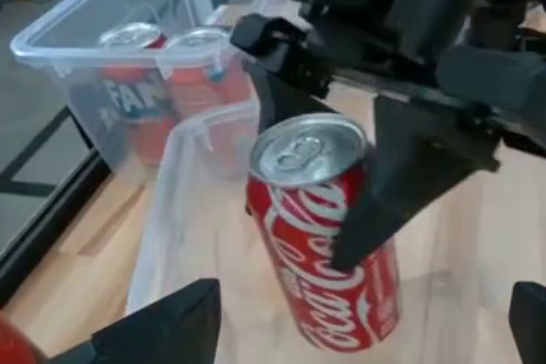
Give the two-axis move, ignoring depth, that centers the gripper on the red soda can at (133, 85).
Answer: Shift it 6.3 in left and 0.9 in up.
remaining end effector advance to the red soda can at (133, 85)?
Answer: Estimated 11.6 in.
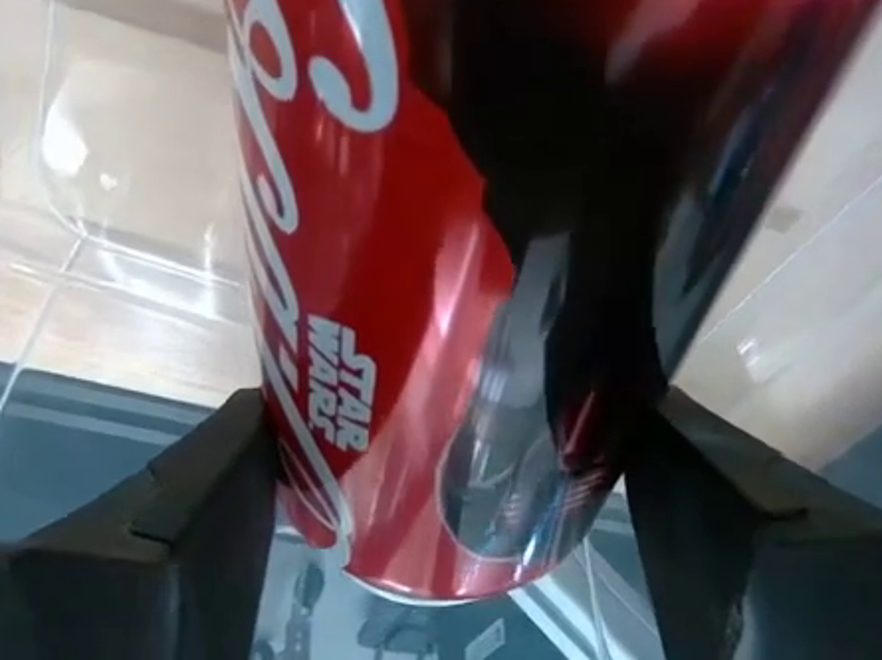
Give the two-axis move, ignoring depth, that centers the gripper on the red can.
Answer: Shift it 0.1 in right and 2.1 in up.
